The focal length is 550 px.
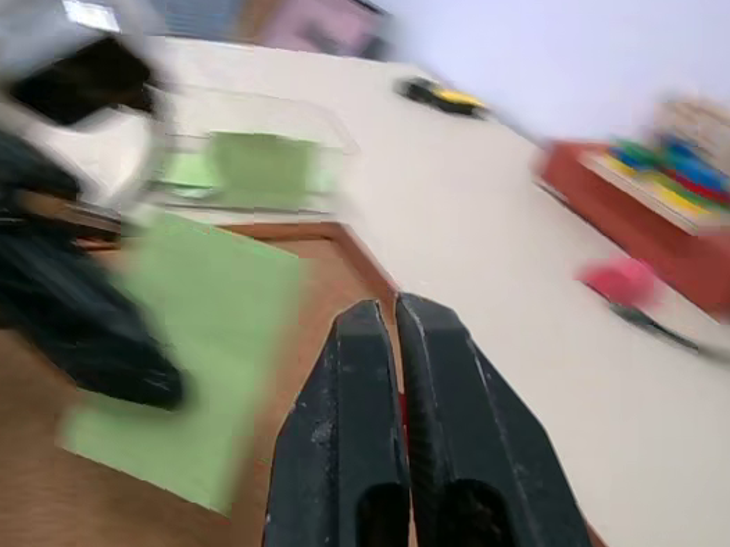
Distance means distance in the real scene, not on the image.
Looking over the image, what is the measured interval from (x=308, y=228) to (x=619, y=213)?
1.067 feet

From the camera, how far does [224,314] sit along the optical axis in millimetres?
154

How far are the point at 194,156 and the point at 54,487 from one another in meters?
0.241

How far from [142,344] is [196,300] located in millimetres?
19

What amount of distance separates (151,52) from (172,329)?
0.091m

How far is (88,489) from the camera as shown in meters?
0.190

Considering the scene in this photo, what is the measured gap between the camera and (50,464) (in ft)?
0.634

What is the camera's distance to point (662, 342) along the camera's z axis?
416 mm

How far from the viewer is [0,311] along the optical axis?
14.7 cm

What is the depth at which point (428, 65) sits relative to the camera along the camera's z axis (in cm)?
86.0

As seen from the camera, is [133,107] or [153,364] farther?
[133,107]

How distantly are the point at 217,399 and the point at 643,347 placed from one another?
13.70 inches

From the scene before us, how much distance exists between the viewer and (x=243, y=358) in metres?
0.153

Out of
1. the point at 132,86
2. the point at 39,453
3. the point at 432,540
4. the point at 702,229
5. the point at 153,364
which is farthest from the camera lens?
the point at 702,229

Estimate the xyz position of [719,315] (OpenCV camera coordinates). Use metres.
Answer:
(0.297, 0.035, 0.471)

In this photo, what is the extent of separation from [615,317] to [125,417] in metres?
0.378

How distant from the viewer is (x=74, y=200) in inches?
6.67

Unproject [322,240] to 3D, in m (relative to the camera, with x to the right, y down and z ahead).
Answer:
(-0.030, -0.023, 0.373)

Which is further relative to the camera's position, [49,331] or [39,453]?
[39,453]

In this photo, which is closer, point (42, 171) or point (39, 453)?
point (42, 171)

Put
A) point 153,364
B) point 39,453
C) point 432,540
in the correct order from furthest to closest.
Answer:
1. point 39,453
2. point 153,364
3. point 432,540

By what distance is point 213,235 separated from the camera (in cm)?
15.6

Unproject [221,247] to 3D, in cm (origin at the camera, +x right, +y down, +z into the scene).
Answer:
(-4.2, -0.8, 15.6)
